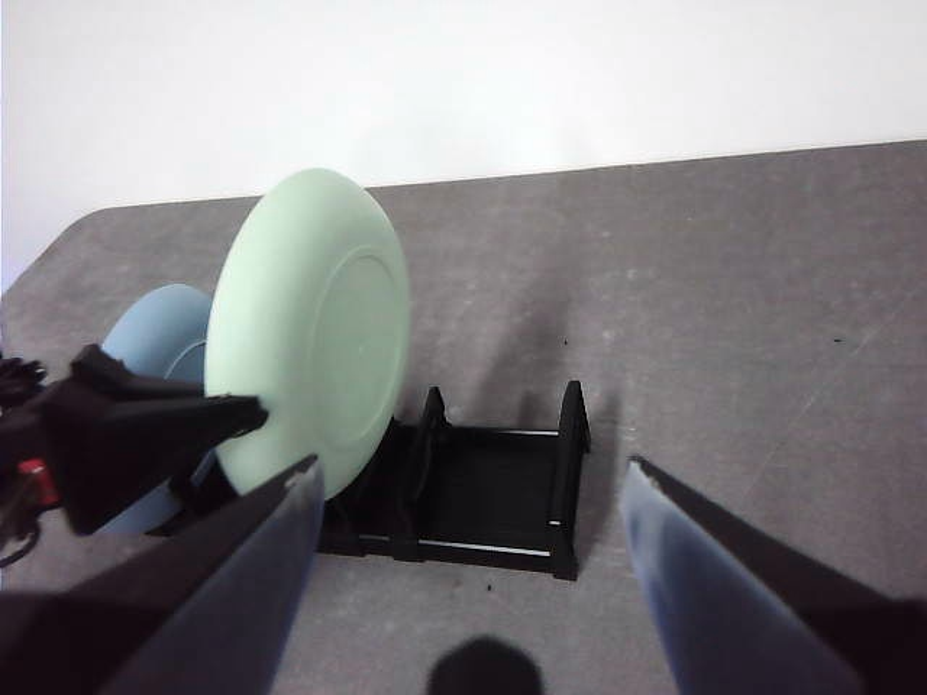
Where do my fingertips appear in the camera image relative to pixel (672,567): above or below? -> The fingertips appear above pixel (672,567) in the camera image.
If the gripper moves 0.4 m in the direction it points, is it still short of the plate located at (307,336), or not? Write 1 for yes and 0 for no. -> 0
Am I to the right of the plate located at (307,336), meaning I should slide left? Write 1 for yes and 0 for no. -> 1
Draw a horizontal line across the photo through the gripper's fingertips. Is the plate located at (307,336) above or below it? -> In the photo, the plate located at (307,336) is above the gripper's fingertips.
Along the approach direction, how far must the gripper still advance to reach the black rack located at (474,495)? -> Around 0.324 m forward.
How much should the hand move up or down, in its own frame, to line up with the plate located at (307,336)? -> You'd move 0.047 m down.
